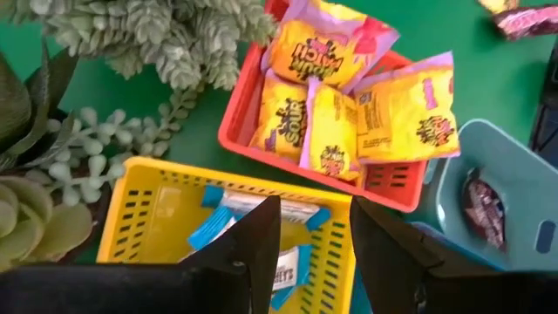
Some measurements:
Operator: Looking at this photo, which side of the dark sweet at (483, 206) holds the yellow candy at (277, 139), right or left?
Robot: left
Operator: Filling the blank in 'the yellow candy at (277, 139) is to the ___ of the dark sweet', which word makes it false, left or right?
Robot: right
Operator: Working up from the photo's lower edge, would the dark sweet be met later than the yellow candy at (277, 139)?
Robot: no
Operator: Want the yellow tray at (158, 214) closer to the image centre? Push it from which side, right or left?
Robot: left
